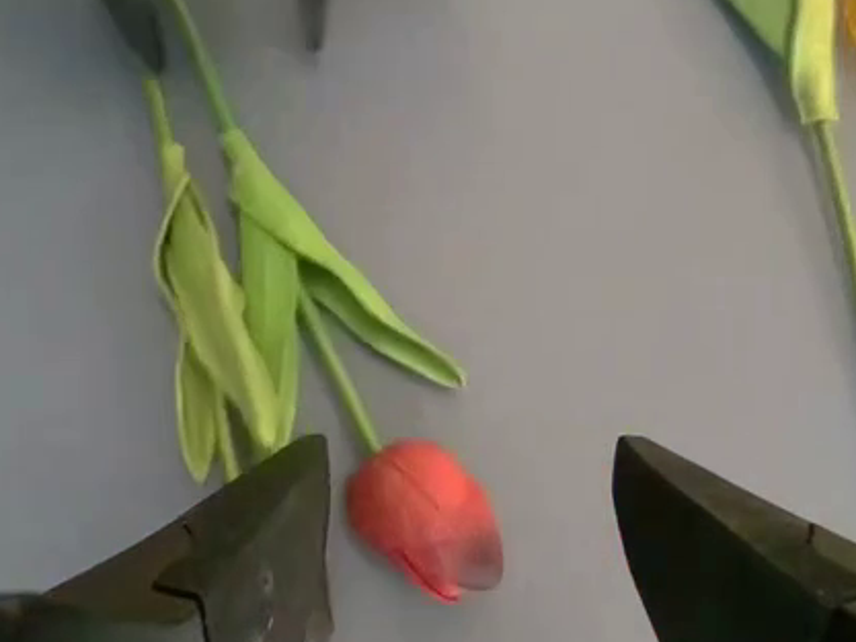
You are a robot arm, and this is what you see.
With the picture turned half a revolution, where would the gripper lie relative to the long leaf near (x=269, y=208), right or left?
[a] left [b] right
a
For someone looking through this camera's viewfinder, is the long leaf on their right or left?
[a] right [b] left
b
